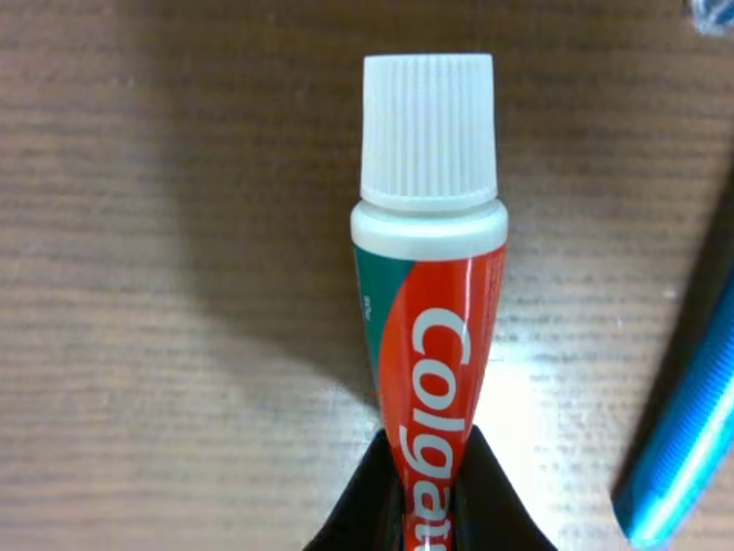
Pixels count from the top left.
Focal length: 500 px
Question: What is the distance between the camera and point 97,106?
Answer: I'd estimate 8.2 cm.

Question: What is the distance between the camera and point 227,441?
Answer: I'd estimate 10.9 cm.

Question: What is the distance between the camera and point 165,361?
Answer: I'd estimate 10.1 cm.

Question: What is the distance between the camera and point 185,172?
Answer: I'd estimate 8.6 cm.

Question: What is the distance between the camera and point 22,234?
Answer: I'd estimate 9.2 cm.

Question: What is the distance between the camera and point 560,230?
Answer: I'd estimate 8.6 cm.

